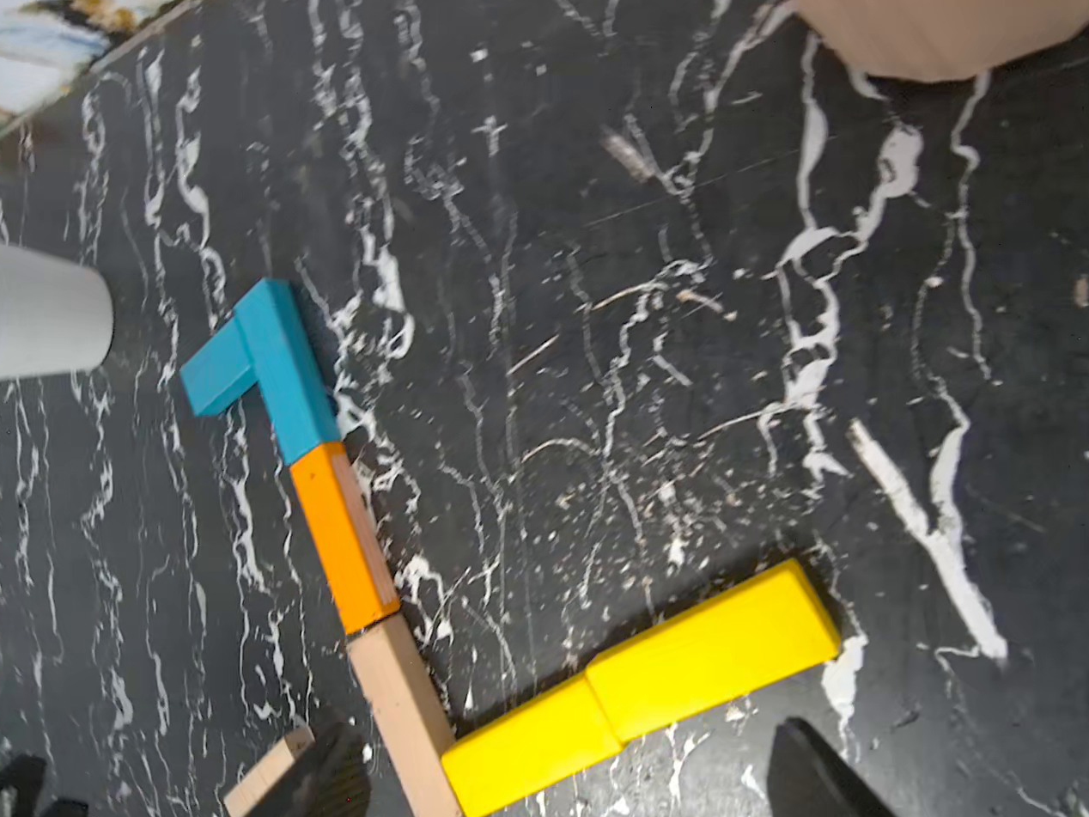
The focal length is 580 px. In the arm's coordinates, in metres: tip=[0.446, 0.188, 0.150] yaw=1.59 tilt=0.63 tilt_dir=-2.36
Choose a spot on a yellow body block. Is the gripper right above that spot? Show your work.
Yellow body block: at (757, 636)
Going straight down, the gripper lands at: (735, 556)
Error right in the picture ≈ 0.011 m
Error up in the picture ≈ -0.021 m
Picture right, in the arm's axes = (cos(yaw), sin(yaw)) = (cos(1.59), sin(1.59)) = (-0.019, 1.000)
Picture up, in the arm's axes = (-sin(yaw), cos(yaw)) = (-1.000, -0.019)
Move = error right × picture right + error up × picture up = 0.011 × (-0.019, 1.000) + (-0.021) × (-1.000, -0.019) = (0.021, 0.011) m
Goal = tip + move = (0.446, 0.188) + (0.021, 0.011) = (0.467, 0.199) m
Distance to move = √(0.021² + 0.011²) = 0.024 m
Lined up (within 0.02 m)? 0.024 ≥ 0.02, so no
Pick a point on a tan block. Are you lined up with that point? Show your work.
Tan block: at (390, 667)
Going straight down, the gripper lands at: (735, 556)
Error right in the picture ≈ -0.159 m
Error up in the picture ≈ -0.066 m
Picture right, in the arm's axes = (cos(yaw), sin(yaw)) = (cos(1.59), sin(1.59)) = (-0.019, 1.000)
Picture up, in the arm's axes = (-sin(yaw), cos(yaw)) = (-1.000, -0.019)
Move = error right × picture right + error up × picture up = -0.159 × (-0.019, 1.000) + (-0.066) × (-1.000, -0.019) = (0.069, -0.158) m
Goal = tip + move = (0.446, 0.188) + (0.069, -0.158) = (0.515, 0.030) m
Distance to move = √(0.069² + (-0.158)²) = 0.172 m
Lined up (within 0.02 m)? 0.172 ≥ 0.02, so no
